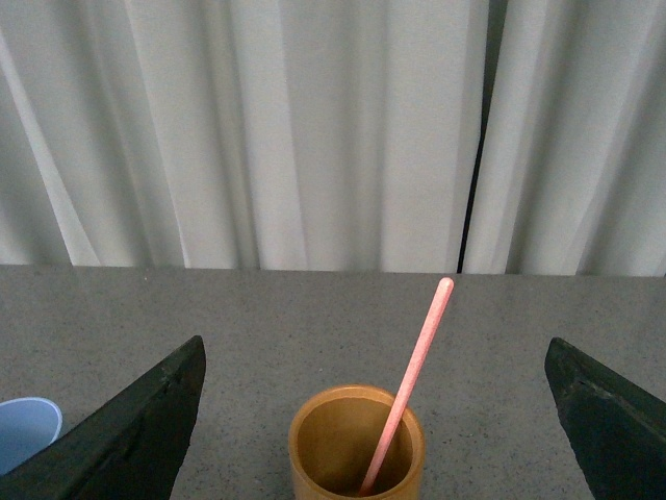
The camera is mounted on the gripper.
how far apart the surface at <604, 92> and the surface at <504, 95>
a: 2.5 inches
b: 4.8 inches
b
How far do you reckon the surface at <262, 35> is from the surface at <647, 470>?
a: 11.5 inches
b: 20.7 inches
b
I want to know how far the surface at <647, 470> is from the camera.
a: 4.3 inches
b: 1.8 inches
c: 2.8 inches
c
Give me the depth of the surface at <262, 35>.
a: 144.5 inches
b: 73.5 inches
c: 37.4 inches
d: 19.0 inches
d
Depth check: is the surface at <604, 92> in front of the surface at <597, 272> from the camera's point of view?
a: Yes
b: No
a
How far is the surface at <370, 134> from where the picture was taken?
a: 13.2 inches
b: 22.5 inches
b
How far does the surface at <380, 197> lie from the point of view of this shot?
a: 14.2 inches
b: 41.4 inches
c: 24.3 inches
c
For this image, is the surface at <504, 95> less than 40 inches away from the camera?
a: Yes
b: No
a
